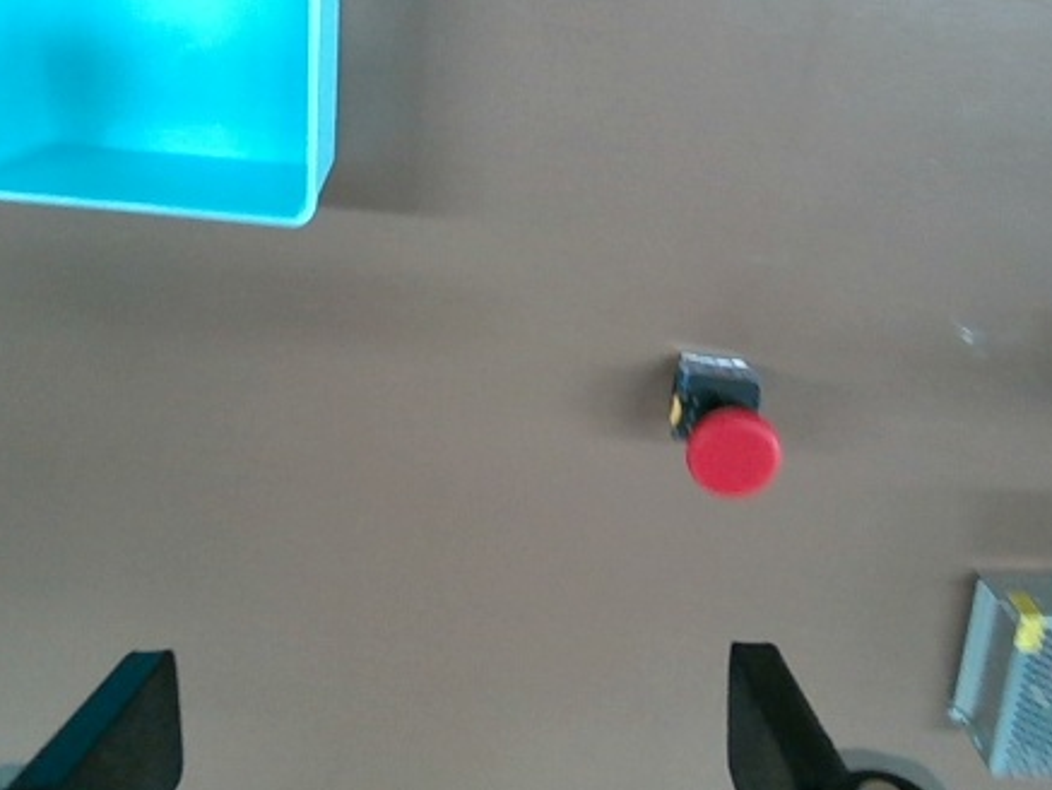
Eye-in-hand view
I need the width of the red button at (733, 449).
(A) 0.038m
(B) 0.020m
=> A
